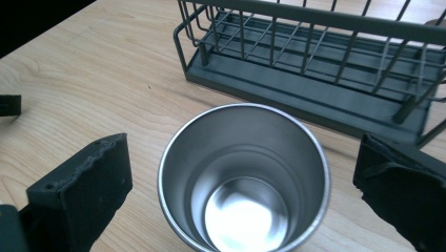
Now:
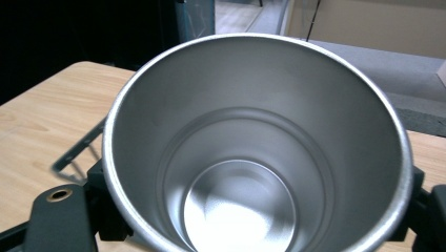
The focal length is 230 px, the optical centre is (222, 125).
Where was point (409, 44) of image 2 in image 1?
out of view
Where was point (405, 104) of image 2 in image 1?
out of view
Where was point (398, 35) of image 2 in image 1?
out of view
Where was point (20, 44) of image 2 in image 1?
out of view
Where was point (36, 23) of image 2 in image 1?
out of view
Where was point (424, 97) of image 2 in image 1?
out of view
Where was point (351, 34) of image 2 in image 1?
out of view
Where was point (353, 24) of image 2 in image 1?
out of view
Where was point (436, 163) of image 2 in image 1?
out of view
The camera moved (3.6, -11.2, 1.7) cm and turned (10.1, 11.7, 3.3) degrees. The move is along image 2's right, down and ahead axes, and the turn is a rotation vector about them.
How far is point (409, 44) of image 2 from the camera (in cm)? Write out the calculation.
Same point in image 1: out of view, so can't triangulate
Estimated depth ≈ 130.3 cm
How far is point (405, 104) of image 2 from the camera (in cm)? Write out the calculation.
Same point in image 1: out of view, so can't triangulate
Estimated depth ≈ 144.7 cm
